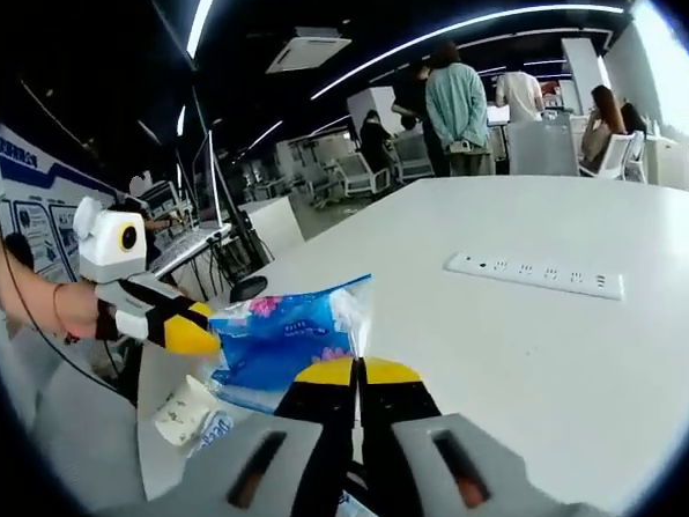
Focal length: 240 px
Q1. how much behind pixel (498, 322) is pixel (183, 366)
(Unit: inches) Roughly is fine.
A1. 4 inches.

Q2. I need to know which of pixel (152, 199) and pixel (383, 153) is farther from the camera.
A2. Pixel (152, 199).

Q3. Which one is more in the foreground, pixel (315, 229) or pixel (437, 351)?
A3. Pixel (437, 351).

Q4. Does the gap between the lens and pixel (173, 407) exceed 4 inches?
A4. Yes.

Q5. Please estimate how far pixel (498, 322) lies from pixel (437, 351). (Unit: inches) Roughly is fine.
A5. 3 inches.

